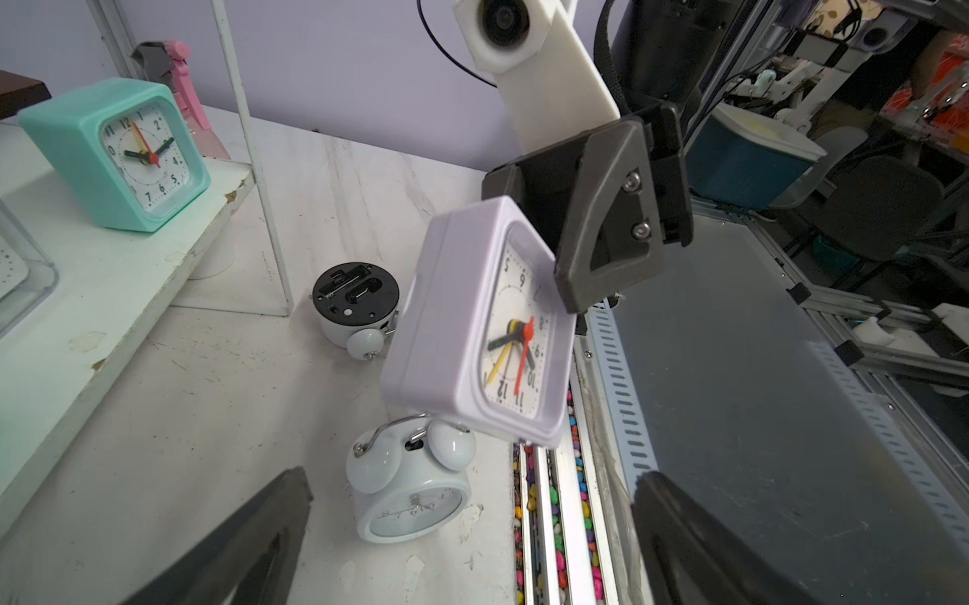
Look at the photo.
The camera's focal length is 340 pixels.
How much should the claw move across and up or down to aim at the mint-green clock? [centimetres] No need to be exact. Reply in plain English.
To line the gripper up with the mint-green clock, it should move 19 centimetres left and 8 centimetres up.
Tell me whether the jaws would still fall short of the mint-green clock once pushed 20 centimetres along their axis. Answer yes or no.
No.
